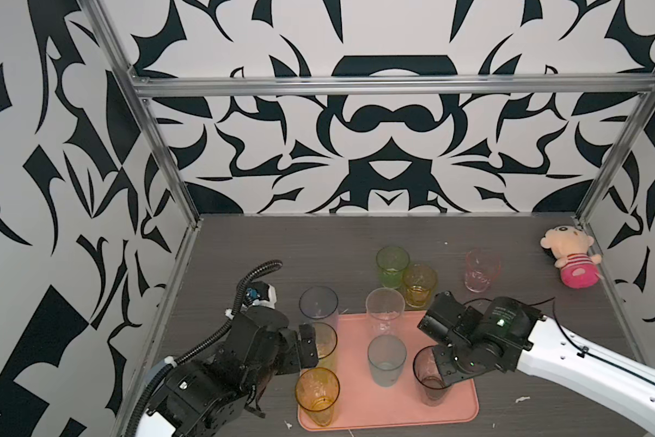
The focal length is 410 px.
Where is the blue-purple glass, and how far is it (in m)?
(318, 303), 0.880 m
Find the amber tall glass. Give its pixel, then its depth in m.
(322, 386), 0.791 m
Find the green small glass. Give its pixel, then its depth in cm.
(392, 263), 108.9 cm
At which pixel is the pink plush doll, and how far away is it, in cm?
(570, 247), 107.9 cm
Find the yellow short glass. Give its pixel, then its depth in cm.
(419, 279), 104.1 cm
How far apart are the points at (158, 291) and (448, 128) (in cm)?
88.3
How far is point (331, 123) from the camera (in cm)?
105.4
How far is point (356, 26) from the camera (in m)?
0.875
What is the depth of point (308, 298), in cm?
88.8
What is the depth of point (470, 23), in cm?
85.7
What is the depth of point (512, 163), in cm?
115.9
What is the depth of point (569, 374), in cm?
47.6
